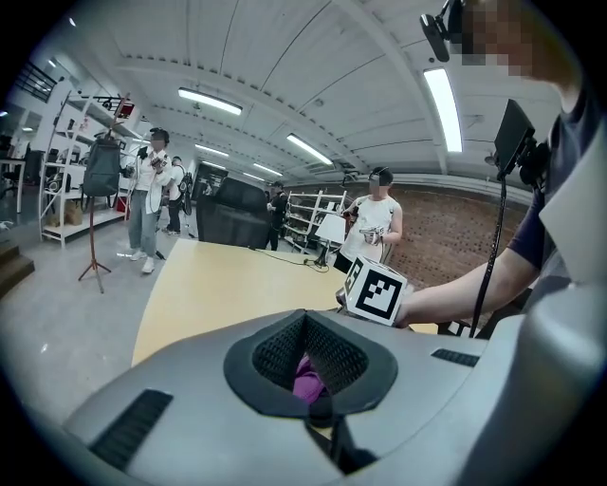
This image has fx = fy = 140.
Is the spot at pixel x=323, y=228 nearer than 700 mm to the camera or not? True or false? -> false
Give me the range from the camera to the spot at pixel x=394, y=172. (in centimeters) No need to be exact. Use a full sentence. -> In camera coordinates, the spot at pixel x=394, y=172 has a depth of 311 cm.
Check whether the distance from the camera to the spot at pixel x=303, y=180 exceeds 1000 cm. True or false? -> false
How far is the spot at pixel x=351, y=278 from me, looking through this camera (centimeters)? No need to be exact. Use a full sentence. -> Along the camera's viewing axis, the spot at pixel x=351, y=278 is 21 cm out.
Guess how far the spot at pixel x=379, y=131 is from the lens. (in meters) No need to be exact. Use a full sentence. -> Seen from the camera, the spot at pixel x=379, y=131 lies at a depth of 1.96 m.
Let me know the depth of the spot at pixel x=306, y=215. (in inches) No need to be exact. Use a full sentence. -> The camera is separated from the spot at pixel x=306, y=215 by 186 in.
